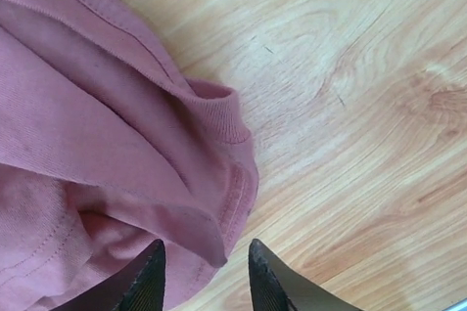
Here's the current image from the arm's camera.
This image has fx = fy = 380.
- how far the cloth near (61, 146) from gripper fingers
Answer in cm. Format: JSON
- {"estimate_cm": 7.0}
